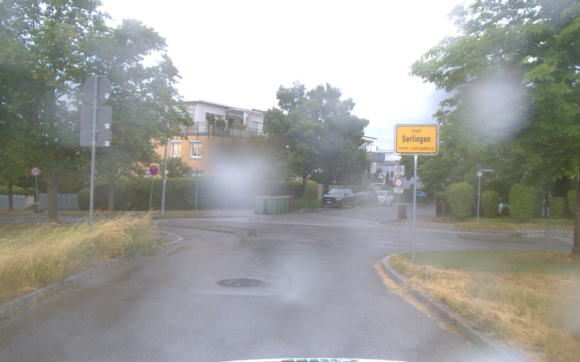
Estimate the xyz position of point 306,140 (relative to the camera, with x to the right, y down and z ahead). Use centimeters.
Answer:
(76, -235, 3196)

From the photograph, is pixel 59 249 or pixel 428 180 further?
pixel 428 180

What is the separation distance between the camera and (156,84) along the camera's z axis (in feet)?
62.6

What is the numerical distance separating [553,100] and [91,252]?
357 inches

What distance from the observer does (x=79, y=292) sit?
22.9 ft

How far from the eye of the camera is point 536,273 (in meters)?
9.30

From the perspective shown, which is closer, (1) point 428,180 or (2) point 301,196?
(1) point 428,180

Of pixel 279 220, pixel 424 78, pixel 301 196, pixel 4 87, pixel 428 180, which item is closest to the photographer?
pixel 424 78

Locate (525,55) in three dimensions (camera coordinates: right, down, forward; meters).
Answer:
(5.31, -2.68, 11.22)

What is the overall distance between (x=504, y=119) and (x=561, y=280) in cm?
376

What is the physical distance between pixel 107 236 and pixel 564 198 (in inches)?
1203

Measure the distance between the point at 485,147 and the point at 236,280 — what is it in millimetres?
5814

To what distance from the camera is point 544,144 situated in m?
11.4

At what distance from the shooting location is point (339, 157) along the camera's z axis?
35393mm

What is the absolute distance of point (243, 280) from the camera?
7.69 m

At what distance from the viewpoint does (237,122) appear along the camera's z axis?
159ft

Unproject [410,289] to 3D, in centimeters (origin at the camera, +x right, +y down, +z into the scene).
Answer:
(168, 153, 705)

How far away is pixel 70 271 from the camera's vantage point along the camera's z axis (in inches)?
289

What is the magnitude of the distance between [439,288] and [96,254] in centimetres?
576

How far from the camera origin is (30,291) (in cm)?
620

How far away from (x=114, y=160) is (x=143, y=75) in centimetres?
547

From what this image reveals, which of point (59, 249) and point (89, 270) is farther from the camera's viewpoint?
point (89, 270)

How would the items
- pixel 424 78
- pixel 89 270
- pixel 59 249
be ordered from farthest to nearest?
pixel 424 78, pixel 89 270, pixel 59 249
